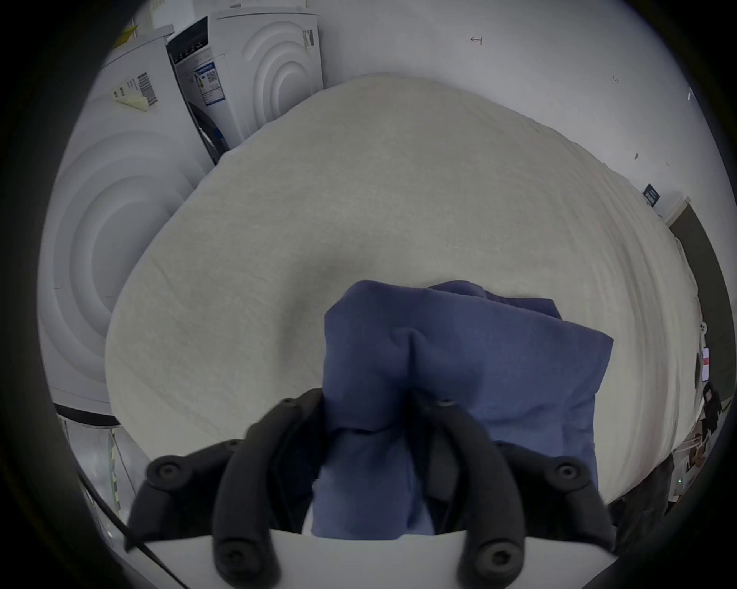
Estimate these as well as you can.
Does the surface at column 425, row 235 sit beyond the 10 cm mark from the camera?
Yes
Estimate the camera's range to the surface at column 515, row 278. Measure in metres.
0.172 m
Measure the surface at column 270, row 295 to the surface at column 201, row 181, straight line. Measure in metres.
0.258 m
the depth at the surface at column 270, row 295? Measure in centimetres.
16.3 cm
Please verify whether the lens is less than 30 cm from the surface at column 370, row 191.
Yes
